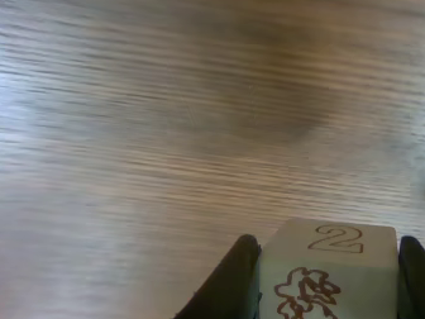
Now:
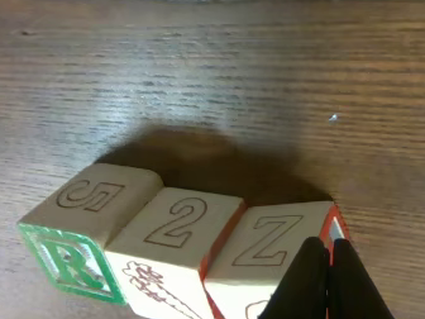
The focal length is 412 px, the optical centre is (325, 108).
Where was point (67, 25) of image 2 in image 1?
out of view
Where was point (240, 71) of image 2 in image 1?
[334, 66]
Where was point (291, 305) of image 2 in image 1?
on the gripper
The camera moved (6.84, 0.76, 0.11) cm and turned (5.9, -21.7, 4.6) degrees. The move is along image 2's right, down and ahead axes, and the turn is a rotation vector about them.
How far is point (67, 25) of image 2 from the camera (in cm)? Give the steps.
Match in image 1: out of view, so can't triangulate
Estimated depth ≈ 11.8 cm
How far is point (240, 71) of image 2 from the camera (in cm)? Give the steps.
Match in image 1: (334, 66)
Lens distortion: small
With the camera's turn undone = (334, 66) rotated by (-5.9, 21.7, -4.6) degrees = (497, 100)
Parallax in x = 497 − 240 = 257 px
Pixels from centre = 497 − 325 = 172 px
Depth = (focal length × move right − pixels from centre × move ahead) / parallax = (412 × 6.84 − 172 × 0.11) / 257 = (2818.08 − 18.92) / 257 = 2799.16 / 257 = 10.9 cm
